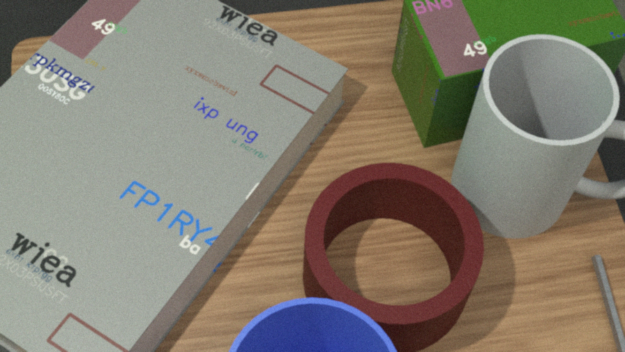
Query: Which sits in front relative to the camera, pixel (x=110, y=349) or pixel (x=621, y=104)?
Result: Closer: pixel (x=110, y=349)
Query: Tell me if pixel (x=58, y=300) is nearer to the camera than 300 mm. Return a boolean.
Result: False
Query: Which lies at a shorter distance from the camera: pixel (x=337, y=38) or pixel (x=459, y=26)?
Result: It's pixel (x=459, y=26).
Query: how far between pixel (x=584, y=66) and pixel (x=337, y=38)
Result: ~183 mm
Query: Determine the distance from pixel (x=110, y=349) to pixel (x=459, y=26).
Result: Straight line: 266 mm.
Query: Now find how far pixel (x=621, y=104) is from pixel (x=112, y=307).
Result: ~350 mm
Query: How far from the camera would you say pixel (x=584, y=66) is?
Result: I'd estimate 500 mm.
